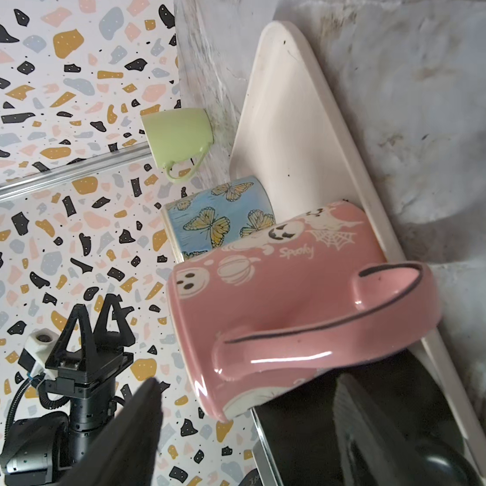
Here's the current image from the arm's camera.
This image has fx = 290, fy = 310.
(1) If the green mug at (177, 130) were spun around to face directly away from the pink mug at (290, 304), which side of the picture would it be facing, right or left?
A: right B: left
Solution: B
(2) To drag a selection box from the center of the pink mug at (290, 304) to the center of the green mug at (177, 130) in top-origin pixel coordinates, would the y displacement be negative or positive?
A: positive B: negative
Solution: B
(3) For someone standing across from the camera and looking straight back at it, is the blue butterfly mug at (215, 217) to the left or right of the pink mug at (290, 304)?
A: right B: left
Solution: A
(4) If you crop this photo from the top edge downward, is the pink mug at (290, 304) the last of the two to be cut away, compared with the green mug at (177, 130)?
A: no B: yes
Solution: B
